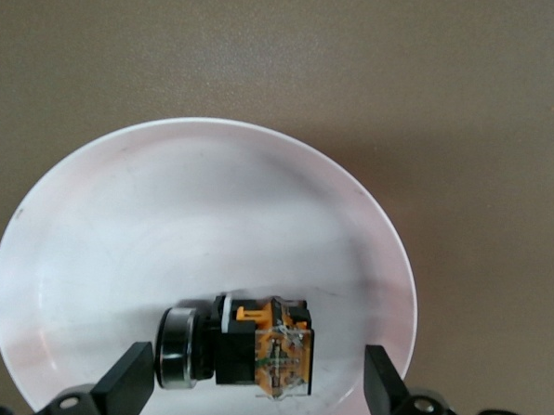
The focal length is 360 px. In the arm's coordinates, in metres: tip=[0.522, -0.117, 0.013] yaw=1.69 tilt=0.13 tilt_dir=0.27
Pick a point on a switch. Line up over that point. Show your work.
Switch: at (235, 347)
Where the gripper would land: (262, 353)
Offset right in the picture ≈ -0.011 m
Offset up in the picture ≈ 0.011 m
Picture right, in the arm's axes = (cos(yaw), sin(yaw)) = (cos(1.69), sin(1.69)) = (-0.119, 0.993)
Picture up, in the arm's axes = (-sin(yaw), cos(yaw)) = (-0.993, -0.119)
Move = offset right × picture right + offset up × picture up = -0.011 × (-0.119, 0.993) + 0.011 × (-0.993, -0.119) = (-0.010, -0.012) m
New position = tip + move = (0.522, -0.117) + (-0.010, -0.012) = (0.512, -0.129) m
Distance to move = √((-0.010)² + (-0.012)²) = 0.016 m
Lined up to begin with (within 0.02 m)? 0.016 < 0.02, so yes
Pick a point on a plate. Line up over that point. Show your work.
Plate: at (172, 211)
Where the gripper would land: (262, 353)
Offset right in the picture ≈ -0.040 m
Offset up in the picture ≈ 0.064 m
Picture right, in the arm's axes = (cos(yaw), sin(yaw)) = (cos(1.69), sin(1.69)) = (-0.119, 0.993)
Picture up, in the arm's axes = (-sin(yaw), cos(yaw)) = (-0.993, -0.119)
Move = offset right × picture right + offset up × picture up = -0.040 × (-0.119, 0.993) + 0.064 × (-0.993, -0.119) = (-0.059, -0.047) m
New position = tip + move = (0.522, -0.117) + (-0.059, -0.047) = (0.463, -0.164) m
Distance to move = √((-0.059)² + (-0.047)²) = 0.075 m
Lined up to begin with (within 0.02 m)? 0.075 ≥ 0.02, so no
